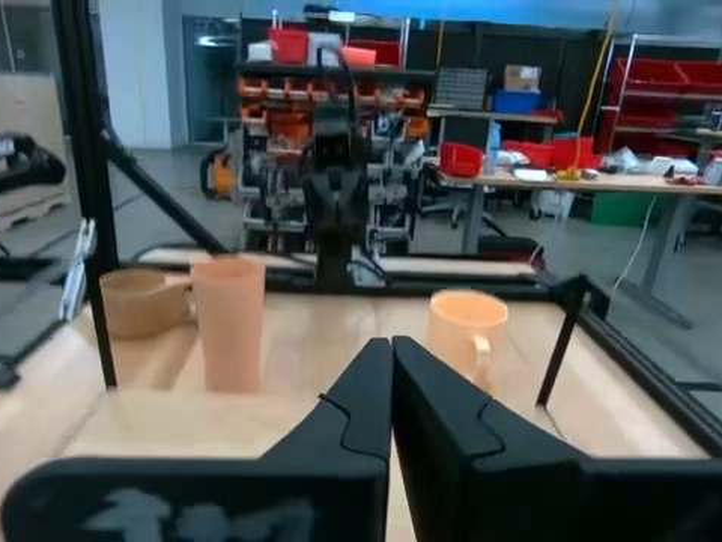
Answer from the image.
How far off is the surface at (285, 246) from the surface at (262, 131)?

0.57 m

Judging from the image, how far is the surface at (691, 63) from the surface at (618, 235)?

1.51 m

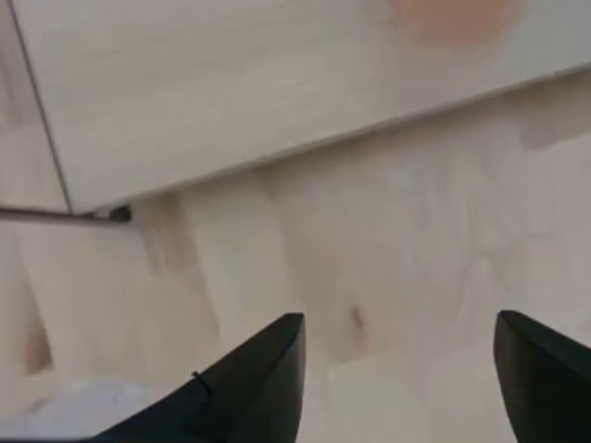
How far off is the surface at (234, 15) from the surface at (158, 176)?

0.08 m

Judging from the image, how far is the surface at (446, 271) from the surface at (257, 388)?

0.22 m

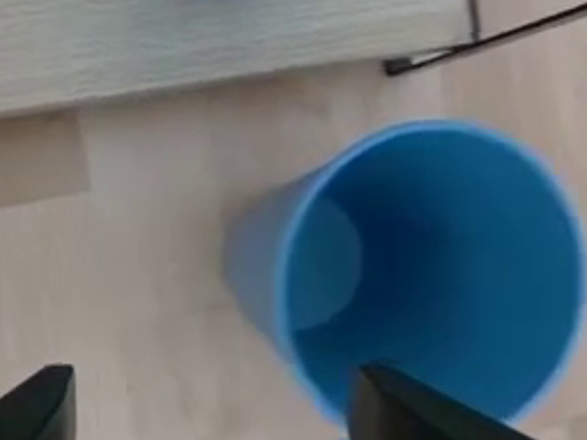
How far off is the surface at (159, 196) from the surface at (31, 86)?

0.07 m

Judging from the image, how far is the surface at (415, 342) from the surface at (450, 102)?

0.11 m

